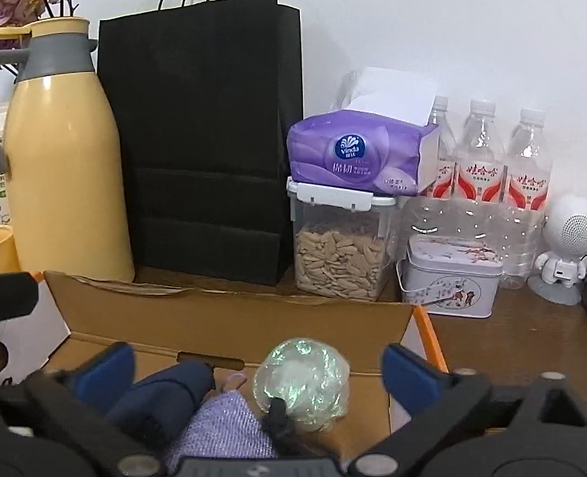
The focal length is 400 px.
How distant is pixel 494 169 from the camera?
431 millimetres

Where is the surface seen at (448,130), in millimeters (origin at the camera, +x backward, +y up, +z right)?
(-445, 128, 186)

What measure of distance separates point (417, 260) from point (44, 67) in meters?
0.429

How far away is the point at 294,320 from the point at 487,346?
0.204 metres

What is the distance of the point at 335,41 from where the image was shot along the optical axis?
469mm

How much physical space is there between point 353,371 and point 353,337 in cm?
3.4

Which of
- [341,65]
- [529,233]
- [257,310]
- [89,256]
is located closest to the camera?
[257,310]

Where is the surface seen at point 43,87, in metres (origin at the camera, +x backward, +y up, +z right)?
(-0.324, 0.153, -0.244)

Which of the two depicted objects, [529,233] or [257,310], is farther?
[529,233]

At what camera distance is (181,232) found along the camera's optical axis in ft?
1.577

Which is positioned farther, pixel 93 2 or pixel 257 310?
pixel 93 2

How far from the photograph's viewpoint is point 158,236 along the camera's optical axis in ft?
1.613

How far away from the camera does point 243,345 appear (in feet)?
1.045

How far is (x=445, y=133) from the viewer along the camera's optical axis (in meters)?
0.442

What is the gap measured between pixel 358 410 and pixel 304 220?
209 millimetres

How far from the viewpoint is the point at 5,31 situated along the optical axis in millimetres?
282

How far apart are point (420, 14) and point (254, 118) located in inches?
9.99

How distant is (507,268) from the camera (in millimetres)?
466

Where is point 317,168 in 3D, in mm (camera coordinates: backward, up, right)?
(-399, 70, 24)

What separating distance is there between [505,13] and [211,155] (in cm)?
41.3

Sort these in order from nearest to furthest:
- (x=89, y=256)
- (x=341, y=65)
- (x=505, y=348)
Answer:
(x=505, y=348)
(x=89, y=256)
(x=341, y=65)

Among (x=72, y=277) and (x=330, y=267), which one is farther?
(x=330, y=267)

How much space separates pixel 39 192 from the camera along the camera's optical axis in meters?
0.343
